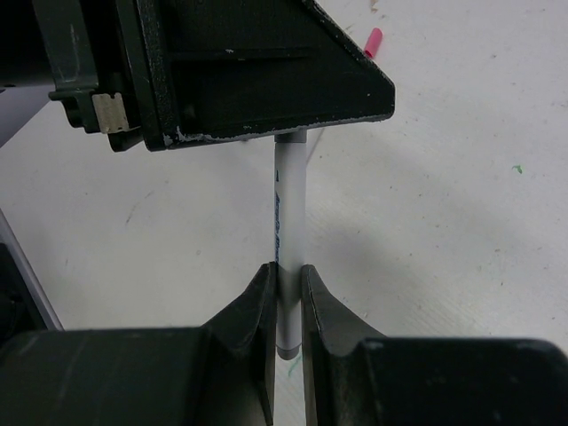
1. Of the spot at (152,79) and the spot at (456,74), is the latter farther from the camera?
yes
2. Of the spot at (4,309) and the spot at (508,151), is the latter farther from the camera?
no
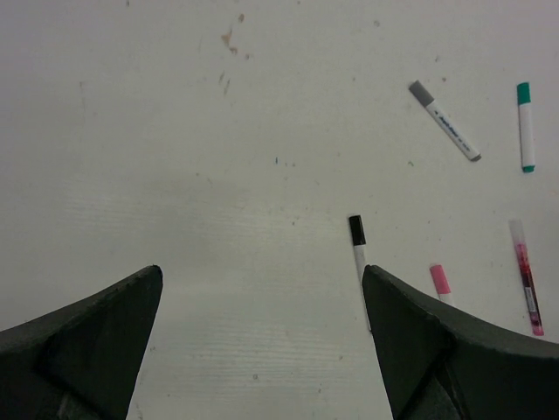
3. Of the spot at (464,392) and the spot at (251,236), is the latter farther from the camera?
yes
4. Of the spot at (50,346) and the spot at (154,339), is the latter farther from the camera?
yes
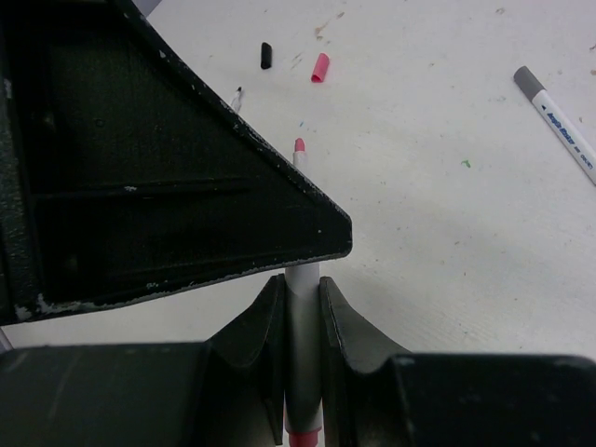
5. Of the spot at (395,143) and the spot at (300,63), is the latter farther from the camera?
yes
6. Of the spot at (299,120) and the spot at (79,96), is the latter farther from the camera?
no
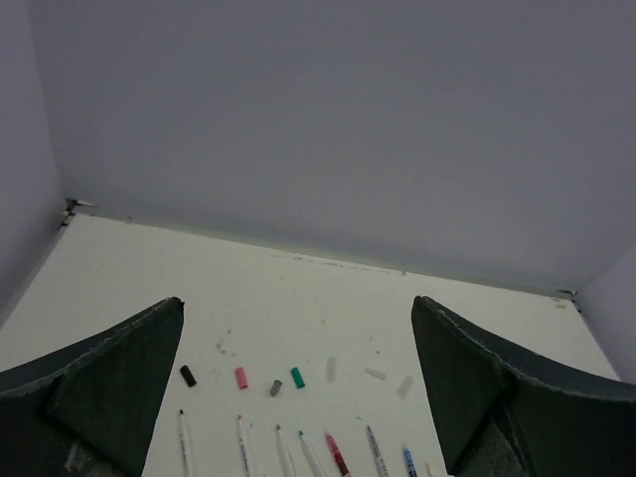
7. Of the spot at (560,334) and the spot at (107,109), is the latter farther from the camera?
no
